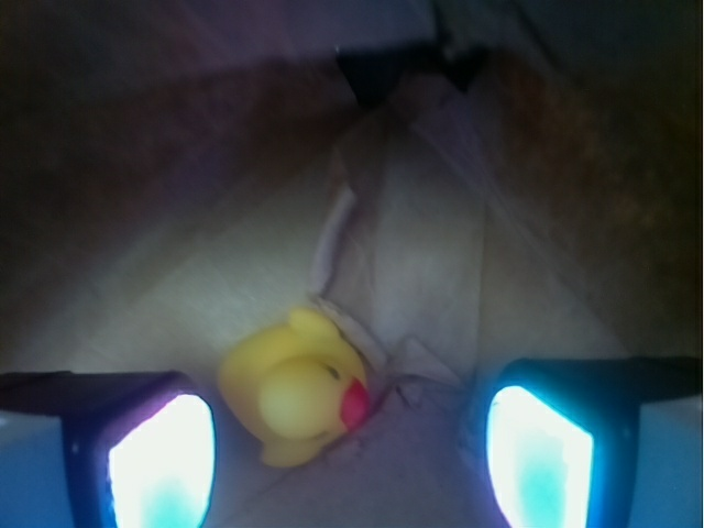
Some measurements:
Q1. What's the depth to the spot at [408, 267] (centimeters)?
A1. roughly 9.7 cm

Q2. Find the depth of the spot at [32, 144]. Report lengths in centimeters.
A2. roughly 7.5 cm

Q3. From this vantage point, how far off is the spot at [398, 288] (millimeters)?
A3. roughly 97 mm

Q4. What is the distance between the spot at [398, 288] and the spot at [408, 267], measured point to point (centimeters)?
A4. roughly 0.6 cm

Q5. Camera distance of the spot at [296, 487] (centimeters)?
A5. roughly 9.1 cm

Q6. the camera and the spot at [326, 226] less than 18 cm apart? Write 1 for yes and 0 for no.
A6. 1

